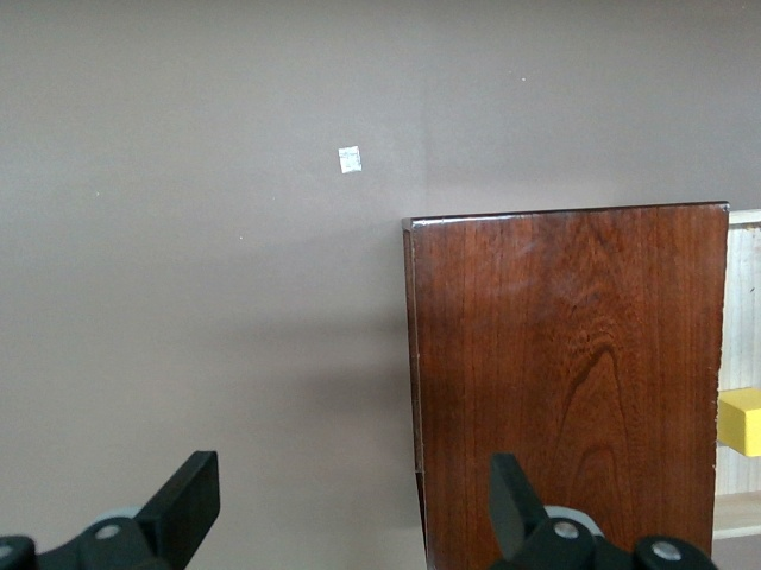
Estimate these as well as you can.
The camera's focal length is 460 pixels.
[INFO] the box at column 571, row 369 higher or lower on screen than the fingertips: Higher.
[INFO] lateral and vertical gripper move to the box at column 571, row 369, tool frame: Right by 6.5 inches, down by 0.9 inches.
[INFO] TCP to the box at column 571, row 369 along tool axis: 8.6 inches.
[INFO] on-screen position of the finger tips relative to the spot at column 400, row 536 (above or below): Above.
